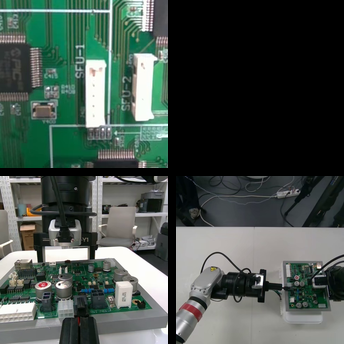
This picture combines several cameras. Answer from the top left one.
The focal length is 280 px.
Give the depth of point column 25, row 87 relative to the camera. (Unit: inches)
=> From where the picture was taken, point column 25, row 87 is about 2.2 inches away.
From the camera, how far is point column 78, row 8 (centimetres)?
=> The depth of point column 78, row 8 is 5.3 centimetres.
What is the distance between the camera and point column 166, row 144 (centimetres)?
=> The range from the camera to point column 166, row 144 is 6.0 centimetres.
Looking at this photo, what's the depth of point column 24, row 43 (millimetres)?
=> In camera coordinates, point column 24, row 43 has a depth of 54 millimetres.
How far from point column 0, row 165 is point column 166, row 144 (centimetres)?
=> Point column 166, row 144 and point column 0, row 165 sit about 3.6 centimetres from each other.
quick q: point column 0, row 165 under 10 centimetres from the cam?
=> yes
